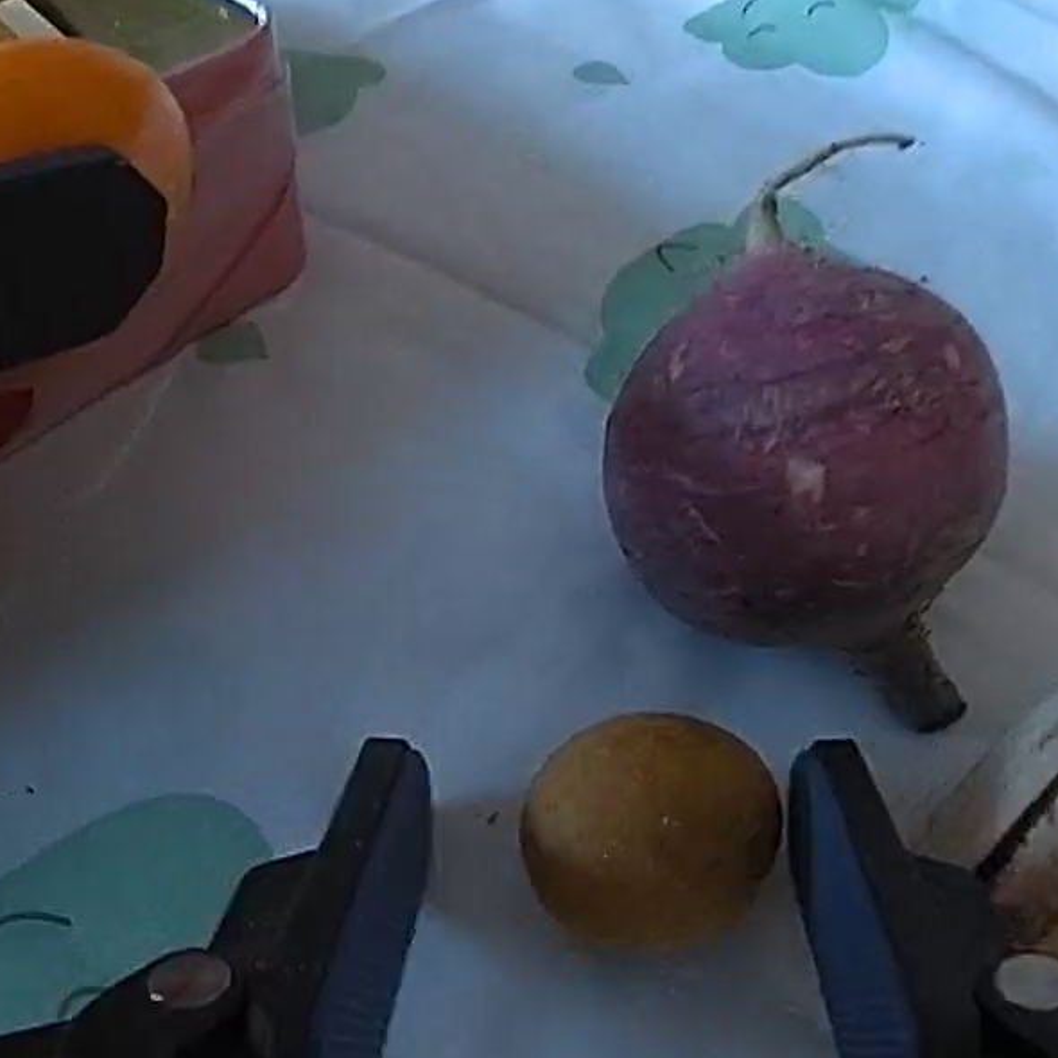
With scissors working down from the picture's top, which of the small brown fruit at x=651, y=831 or the purple radish do they reach first?
(A) the small brown fruit
(B) the purple radish
-> B
Measuring x from the photo's centre, increasing to the right, is the purple radish's horizontal error negative or positive?
(A) positive
(B) negative
-> A
Sorting the small brown fruit at x=651, y=831 and the purple radish by pixel row counted from the top, largest first, which ends up first in the list: the small brown fruit at x=651, y=831 or the purple radish?
(A) the small brown fruit
(B) the purple radish
-> A
To put the purple radish at the image centre by sliding the object itself, should it move right or left?
(A) left
(B) right
-> A
